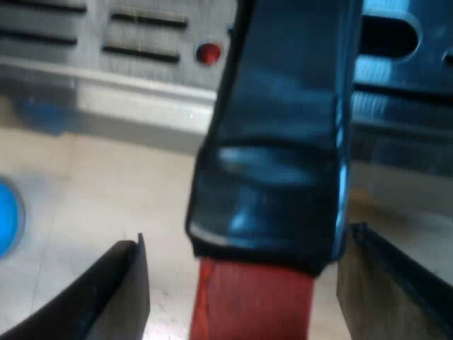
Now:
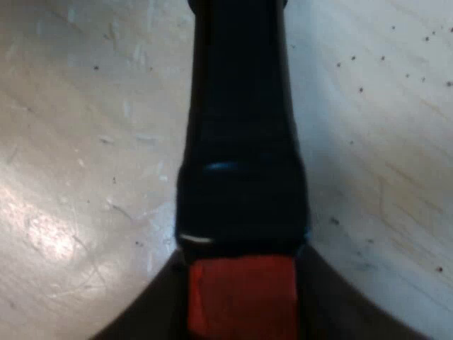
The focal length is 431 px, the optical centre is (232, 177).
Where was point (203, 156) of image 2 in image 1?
moved
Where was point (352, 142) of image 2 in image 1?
out of view
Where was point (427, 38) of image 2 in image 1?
out of view
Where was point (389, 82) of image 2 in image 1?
out of view
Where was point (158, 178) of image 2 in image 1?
out of view
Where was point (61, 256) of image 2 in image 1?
out of view
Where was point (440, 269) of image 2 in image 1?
out of view
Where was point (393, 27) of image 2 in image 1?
out of view
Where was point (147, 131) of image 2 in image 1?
out of view
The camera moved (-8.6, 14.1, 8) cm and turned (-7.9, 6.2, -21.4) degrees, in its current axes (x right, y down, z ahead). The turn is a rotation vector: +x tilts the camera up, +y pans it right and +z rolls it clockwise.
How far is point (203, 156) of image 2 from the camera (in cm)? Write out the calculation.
In image 1: it moved, so can't triangulate
Depth by eye: about 9.0 cm
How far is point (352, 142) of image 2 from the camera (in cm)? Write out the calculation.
In image 1: out of view, so can't triangulate
Depth by eye: about 13.5 cm
